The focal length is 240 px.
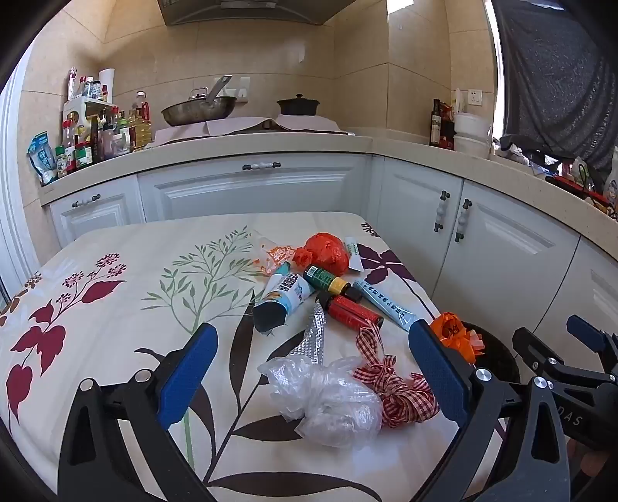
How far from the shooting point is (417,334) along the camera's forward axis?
0.343 feet

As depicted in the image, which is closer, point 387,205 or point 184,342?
point 184,342

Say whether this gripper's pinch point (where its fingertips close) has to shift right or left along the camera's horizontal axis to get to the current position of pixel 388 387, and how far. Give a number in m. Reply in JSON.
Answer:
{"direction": "right", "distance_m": 0.054}

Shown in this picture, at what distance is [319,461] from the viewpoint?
11.3 centimetres

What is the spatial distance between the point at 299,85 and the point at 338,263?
1.244m

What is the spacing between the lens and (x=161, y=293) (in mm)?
256

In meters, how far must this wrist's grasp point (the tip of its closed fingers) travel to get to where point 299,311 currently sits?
0.118

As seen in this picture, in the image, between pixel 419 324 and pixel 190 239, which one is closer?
pixel 419 324

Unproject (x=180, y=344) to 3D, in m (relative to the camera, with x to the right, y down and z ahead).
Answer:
(-0.127, 0.082, 0.193)

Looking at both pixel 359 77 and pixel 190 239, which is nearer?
pixel 190 239

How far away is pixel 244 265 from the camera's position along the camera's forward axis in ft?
1.066

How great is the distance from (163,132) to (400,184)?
859mm

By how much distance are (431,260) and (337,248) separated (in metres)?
0.511

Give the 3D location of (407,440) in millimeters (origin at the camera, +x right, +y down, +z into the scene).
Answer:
(68, 130, 123)

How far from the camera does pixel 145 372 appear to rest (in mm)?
64

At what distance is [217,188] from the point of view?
0.666 metres

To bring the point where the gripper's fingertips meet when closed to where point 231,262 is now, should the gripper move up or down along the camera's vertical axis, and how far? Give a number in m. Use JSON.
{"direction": "up", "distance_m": 0.030}

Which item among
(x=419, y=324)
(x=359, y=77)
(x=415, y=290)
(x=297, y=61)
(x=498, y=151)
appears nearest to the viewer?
(x=419, y=324)

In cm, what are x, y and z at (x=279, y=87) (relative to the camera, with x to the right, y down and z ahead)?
(-17.8, -92.3, 102.4)

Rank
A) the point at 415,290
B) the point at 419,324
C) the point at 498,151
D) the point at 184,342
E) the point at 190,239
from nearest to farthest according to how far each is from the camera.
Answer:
the point at 419,324, the point at 184,342, the point at 415,290, the point at 190,239, the point at 498,151

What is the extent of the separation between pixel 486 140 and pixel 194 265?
1.153m

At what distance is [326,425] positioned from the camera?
0.374 ft

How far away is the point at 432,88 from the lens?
817mm

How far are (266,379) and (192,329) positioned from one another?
0.098 m

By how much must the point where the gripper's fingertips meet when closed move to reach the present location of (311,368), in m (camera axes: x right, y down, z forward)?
(0.000, 0.034, 0.008)

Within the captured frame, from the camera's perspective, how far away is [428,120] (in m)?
0.895

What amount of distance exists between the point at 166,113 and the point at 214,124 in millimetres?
251
